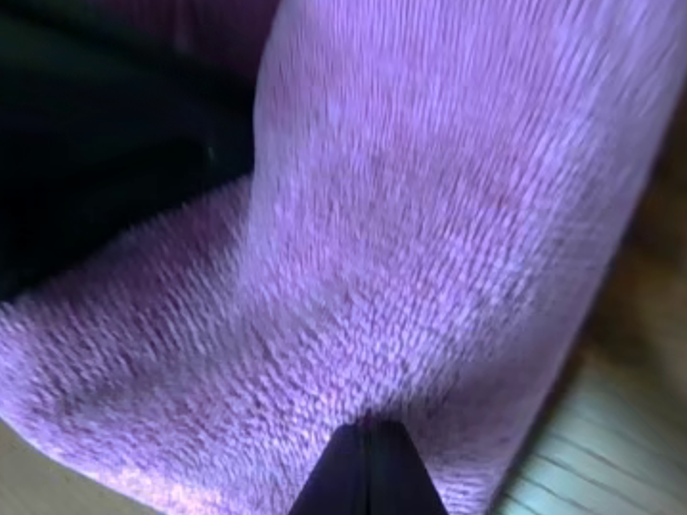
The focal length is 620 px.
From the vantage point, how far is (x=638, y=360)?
0.360 ft

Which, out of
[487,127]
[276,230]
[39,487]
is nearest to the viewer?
[487,127]

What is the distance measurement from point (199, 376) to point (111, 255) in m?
0.032

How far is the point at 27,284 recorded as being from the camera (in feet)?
0.409

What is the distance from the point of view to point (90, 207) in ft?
0.420

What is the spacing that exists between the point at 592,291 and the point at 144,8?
11.2 centimetres

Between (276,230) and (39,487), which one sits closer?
(276,230)

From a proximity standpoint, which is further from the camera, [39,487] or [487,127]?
[39,487]

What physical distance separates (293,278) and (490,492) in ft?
0.178

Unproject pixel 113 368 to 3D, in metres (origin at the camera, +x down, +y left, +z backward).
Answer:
(0.022, 0.046, -0.126)

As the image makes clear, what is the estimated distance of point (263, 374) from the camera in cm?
11.6

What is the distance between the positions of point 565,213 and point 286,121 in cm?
5.4

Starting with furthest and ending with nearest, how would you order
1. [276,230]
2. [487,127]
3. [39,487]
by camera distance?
[39,487] → [276,230] → [487,127]

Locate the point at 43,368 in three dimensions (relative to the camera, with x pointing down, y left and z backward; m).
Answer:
(0.022, 0.060, -0.126)

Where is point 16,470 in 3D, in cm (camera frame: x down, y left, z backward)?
(7.1, 10.9, -21.1)

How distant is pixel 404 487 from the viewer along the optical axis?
7.1 centimetres

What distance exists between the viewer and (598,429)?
114 mm

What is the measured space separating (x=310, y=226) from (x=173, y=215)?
1.45 inches

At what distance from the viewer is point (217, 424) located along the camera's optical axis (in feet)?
0.392

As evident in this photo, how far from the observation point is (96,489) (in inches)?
7.43

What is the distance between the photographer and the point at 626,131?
89mm

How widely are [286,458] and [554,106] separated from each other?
7.6 cm

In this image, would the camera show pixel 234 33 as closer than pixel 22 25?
No
